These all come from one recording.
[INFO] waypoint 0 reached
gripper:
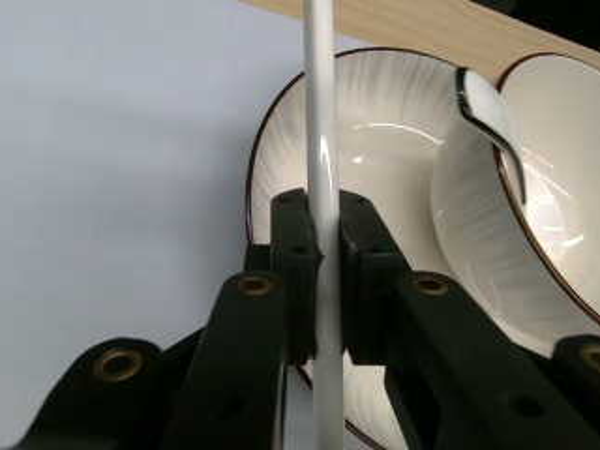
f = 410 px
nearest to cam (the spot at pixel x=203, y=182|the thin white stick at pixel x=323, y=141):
The thin white stick at pixel x=323, y=141
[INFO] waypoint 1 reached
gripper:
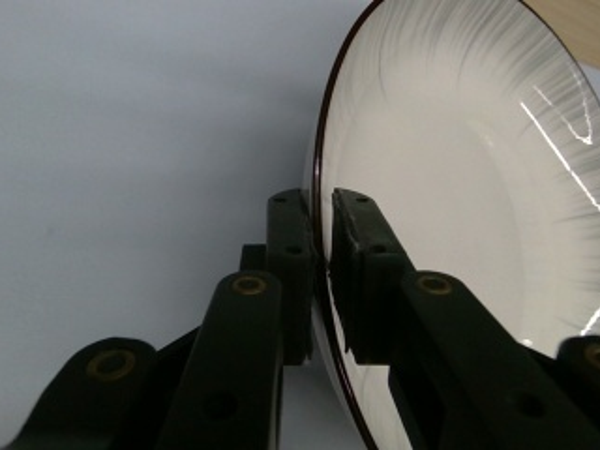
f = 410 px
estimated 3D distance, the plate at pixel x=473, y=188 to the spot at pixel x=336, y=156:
7.4 centimetres
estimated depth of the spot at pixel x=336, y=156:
15.0 centimetres
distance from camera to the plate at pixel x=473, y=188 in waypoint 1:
18.4 centimetres
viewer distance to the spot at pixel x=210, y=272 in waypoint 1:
13.1 centimetres
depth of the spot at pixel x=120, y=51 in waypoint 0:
17.3 centimetres
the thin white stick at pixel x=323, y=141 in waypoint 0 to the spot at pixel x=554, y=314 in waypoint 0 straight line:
9.5 centimetres
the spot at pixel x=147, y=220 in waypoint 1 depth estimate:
12.6 centimetres
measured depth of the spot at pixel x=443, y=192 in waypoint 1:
17.7 centimetres
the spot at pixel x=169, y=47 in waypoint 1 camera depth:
14.3 centimetres
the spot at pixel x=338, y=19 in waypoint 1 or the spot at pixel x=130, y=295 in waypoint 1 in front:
The spot at pixel x=130, y=295 in waypoint 1
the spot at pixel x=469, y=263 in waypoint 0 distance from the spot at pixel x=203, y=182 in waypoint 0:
10.7 centimetres
